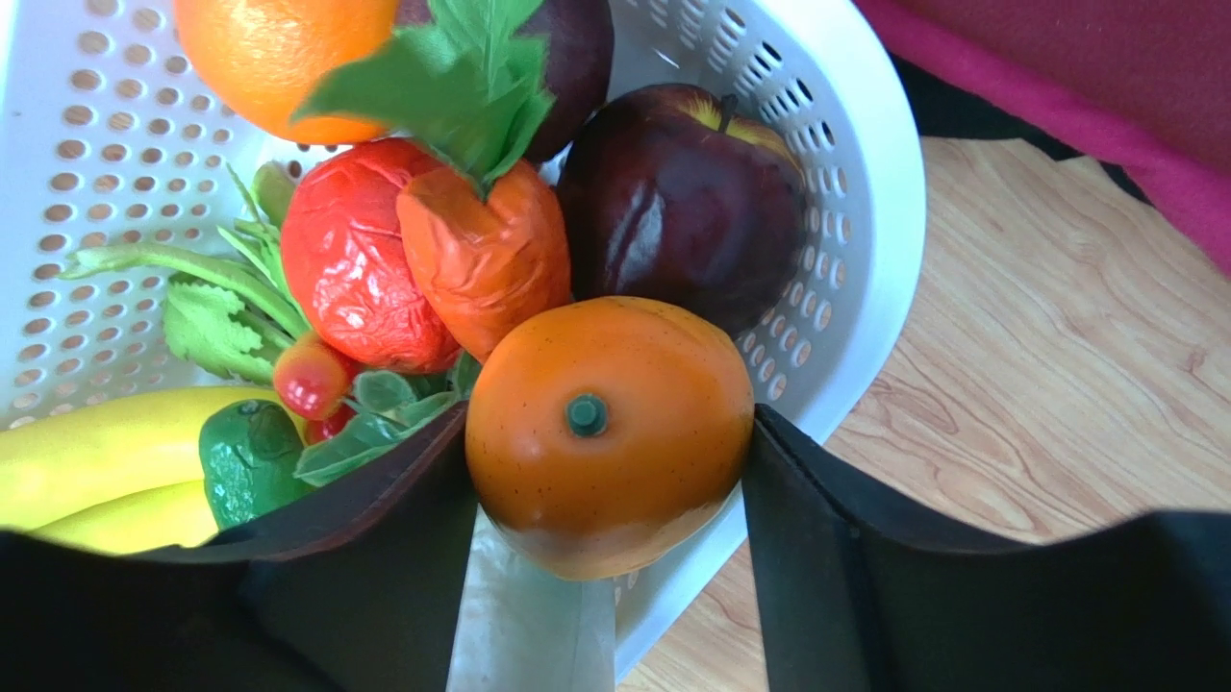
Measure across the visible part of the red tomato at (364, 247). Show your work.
Actual span: about 6.8 cm
Edge pixels: (356, 146), (375, 366)
Span in pixels = sqrt((375 - 356)^2 + (366 - 146)^2) = 221 px
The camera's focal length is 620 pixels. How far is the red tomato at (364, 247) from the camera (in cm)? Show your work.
Depth = focal length * actual span / span in pixels = 620 * 6.8 / 221 = 19.1 cm
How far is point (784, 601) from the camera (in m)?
0.104
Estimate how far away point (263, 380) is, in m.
0.259
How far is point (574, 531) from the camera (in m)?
0.114
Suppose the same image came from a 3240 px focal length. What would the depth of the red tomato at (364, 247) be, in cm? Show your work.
Depth = focal length * actual span / span in pixels = 3240 * 6.8 / 221 = 99.7 cm
